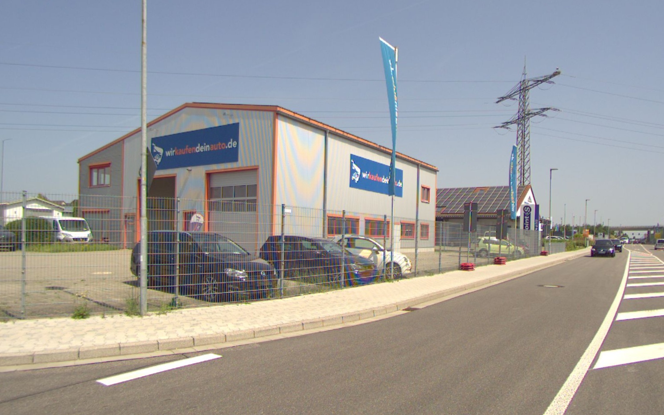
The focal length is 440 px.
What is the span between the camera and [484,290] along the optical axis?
42.8 ft

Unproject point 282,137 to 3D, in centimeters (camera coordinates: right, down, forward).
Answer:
(-259, -350, 2304)

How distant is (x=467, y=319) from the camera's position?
27.6 ft

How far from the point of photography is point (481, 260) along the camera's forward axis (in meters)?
23.6

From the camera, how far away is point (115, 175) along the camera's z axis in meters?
30.4

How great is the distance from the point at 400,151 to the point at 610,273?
62.5 feet

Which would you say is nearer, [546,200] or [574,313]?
[574,313]

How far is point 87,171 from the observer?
32442 millimetres

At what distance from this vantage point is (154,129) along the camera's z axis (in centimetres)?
2790

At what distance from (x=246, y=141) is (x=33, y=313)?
1675 centimetres

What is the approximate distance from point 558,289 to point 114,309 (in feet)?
38.8

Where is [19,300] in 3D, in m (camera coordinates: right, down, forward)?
(-6.45, 1.84, 8.67)

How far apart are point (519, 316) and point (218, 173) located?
774 inches

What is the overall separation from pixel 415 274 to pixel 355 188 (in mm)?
13982

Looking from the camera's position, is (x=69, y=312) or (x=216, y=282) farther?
(x=216, y=282)

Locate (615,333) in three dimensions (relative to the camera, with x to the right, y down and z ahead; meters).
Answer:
(4.54, 1.94, 7.21)

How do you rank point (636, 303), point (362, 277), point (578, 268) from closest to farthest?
point (636, 303) → point (362, 277) → point (578, 268)

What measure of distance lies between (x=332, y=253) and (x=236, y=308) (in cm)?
390

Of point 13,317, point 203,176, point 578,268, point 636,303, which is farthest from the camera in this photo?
point 203,176

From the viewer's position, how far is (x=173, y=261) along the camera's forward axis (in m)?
8.22

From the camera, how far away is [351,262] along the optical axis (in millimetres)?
13053

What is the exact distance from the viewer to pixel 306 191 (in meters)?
24.8

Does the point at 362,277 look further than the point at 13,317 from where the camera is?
Yes
